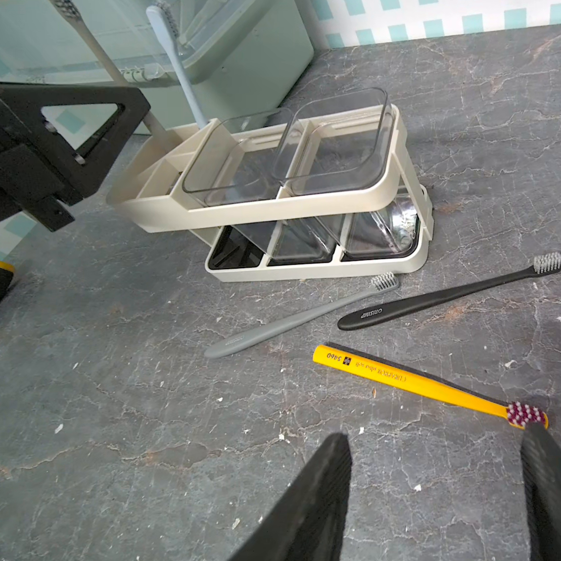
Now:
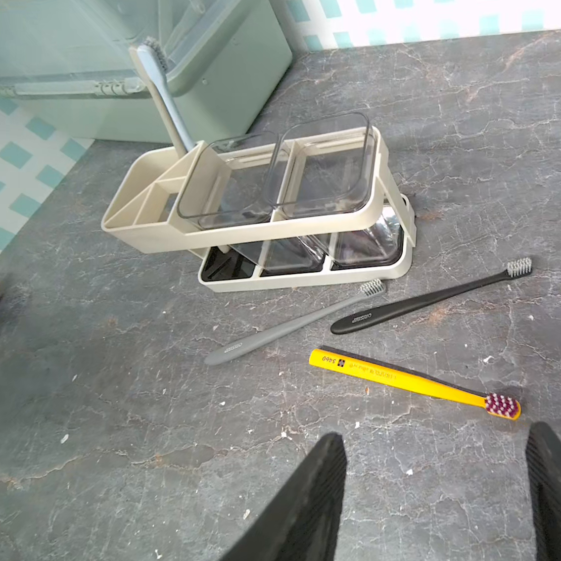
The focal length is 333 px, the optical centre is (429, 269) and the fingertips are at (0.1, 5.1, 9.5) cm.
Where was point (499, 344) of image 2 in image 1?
[523, 347]
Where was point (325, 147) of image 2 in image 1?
[340, 127]
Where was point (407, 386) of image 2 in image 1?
[418, 389]
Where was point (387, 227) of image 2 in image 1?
[402, 220]
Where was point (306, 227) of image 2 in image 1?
[315, 206]
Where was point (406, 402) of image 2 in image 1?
[417, 408]
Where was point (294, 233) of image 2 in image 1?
[302, 213]
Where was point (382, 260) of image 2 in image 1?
[395, 252]
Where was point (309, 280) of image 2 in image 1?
[318, 272]
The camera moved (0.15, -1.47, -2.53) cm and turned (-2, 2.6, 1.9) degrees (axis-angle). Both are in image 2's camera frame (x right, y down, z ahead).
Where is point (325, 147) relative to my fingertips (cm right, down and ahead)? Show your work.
In image 1: (340, 127)
Lens distortion: small
Without the rotation = (340, 127) rotated by (2, -2.6, -1.9) degrees = (317, 114)
Shift in y = 114 - 147 = -33 px
Pixels from centre = 114 - 269 = -155 px
Depth = (focal length * move down - pixels from centre * move ahead) / shift = (333 * (-1.47) - (-155) * (-2.53)) / (-33) = (-489.51 - 392.15) / (-33) = -881.66 / (-33) = 26.7 cm
Right of the camera ≈ -8.3 cm
Down from the camera ≈ -9.1 cm
From the fingertips = (right, down, depth) - fingertips = (-8.3, -9.1, 26.7) - (0.1, 5.1, 9.5) = (-8.4, -14.2, 17.2) cm
Would closing now pinch that exact spot? no
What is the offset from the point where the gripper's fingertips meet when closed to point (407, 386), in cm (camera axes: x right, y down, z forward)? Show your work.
In image 1: (418, 389)
Lens distortion: small
Without the rotation = (418, 389) rotated by (2, -2.6, -1.9) degrees = (407, 377)
Shift in y = 377 - 386 = -9 px, too small to triangulate
Depth ≈ 26.3 cm
Right of the camera ≈ -1.7 cm
Down from the camera ≈ 8.6 cm
From the fingertips = (right, down, depth) - fingertips = (-1.7, 8.6, 26.3) - (0.1, 5.1, 9.5) = (-1.8, 3.5, 16.8) cm
Would closing now pinch that exact spot? no
